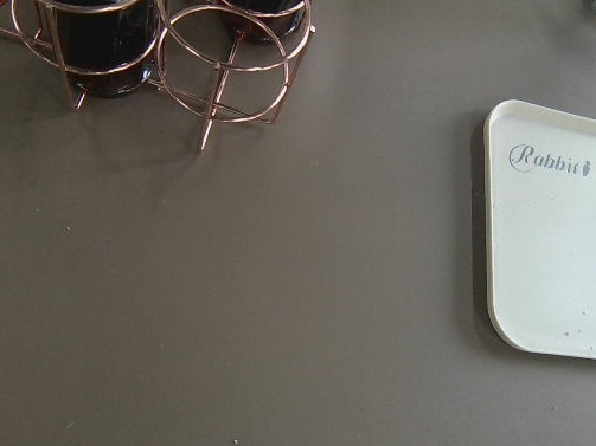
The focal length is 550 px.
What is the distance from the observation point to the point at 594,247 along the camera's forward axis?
47.4 centimetres

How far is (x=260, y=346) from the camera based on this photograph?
37.5 centimetres

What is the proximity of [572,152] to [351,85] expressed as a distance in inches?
8.56

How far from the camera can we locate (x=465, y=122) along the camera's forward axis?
479mm

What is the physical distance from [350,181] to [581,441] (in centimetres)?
27.2

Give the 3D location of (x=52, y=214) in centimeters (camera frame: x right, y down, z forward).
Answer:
(-16.0, -0.5, 36.6)

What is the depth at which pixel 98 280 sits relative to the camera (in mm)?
361

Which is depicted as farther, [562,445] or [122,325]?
[562,445]

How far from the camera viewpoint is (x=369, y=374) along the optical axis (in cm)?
38.8

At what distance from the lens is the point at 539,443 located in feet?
1.33

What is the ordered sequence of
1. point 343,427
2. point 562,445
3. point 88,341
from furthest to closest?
point 562,445, point 343,427, point 88,341

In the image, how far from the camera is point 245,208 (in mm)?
402

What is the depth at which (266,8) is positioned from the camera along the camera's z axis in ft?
1.28

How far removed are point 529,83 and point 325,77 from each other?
0.20 meters

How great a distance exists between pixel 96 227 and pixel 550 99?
16.35 inches

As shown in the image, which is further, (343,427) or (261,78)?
(261,78)

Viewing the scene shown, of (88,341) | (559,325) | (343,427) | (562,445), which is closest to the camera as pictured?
(88,341)

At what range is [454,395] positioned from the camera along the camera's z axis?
40.0cm

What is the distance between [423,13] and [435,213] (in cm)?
19.3

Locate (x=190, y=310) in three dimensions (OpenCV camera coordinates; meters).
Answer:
(-0.072, 0.059, 0.370)

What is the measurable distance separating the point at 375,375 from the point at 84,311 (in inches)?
7.89

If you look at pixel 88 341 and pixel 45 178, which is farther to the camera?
pixel 45 178

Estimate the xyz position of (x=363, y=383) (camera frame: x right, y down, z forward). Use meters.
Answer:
(0.046, 0.114, 0.385)
